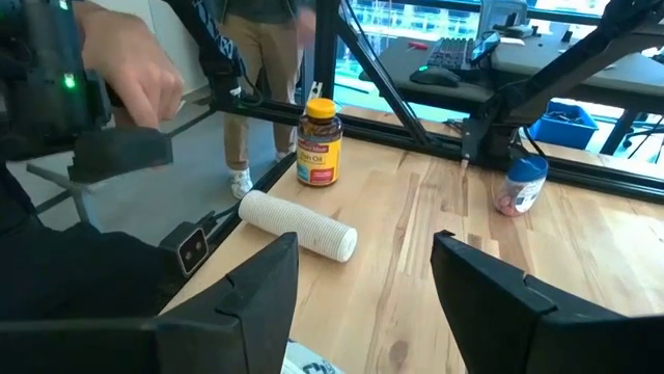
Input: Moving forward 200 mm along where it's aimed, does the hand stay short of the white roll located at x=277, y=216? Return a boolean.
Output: True
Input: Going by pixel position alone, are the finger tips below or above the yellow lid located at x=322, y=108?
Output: The finger tips appear below the yellow lid located at x=322, y=108 in the photo.
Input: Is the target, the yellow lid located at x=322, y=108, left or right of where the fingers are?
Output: Left.
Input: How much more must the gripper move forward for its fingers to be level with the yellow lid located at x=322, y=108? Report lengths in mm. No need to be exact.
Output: About 425 mm, forward only.
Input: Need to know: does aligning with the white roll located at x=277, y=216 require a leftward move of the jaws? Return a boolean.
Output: True
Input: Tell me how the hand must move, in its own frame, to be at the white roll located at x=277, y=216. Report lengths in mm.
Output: The gripper should go 91 mm to the left, 135 mm down and 305 mm forward.
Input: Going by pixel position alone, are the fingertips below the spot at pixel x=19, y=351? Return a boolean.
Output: False.
